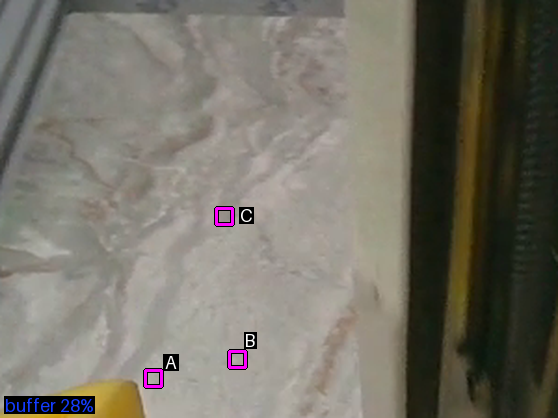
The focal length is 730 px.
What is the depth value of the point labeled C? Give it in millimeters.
470mm.
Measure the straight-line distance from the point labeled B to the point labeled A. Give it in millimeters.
43mm.
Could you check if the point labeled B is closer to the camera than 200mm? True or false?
False.
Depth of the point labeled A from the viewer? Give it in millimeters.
392mm.
